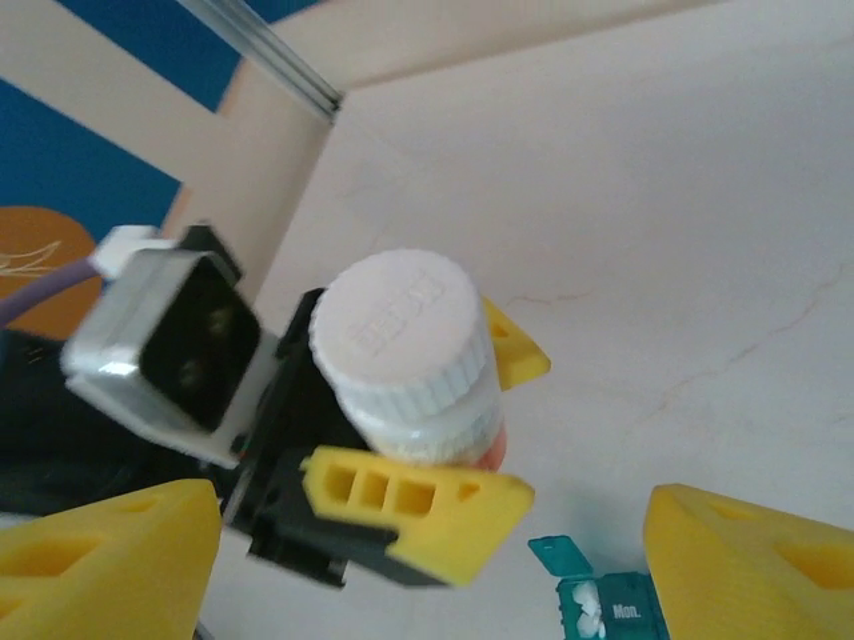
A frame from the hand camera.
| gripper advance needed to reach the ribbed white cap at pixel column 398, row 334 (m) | 0.035 |
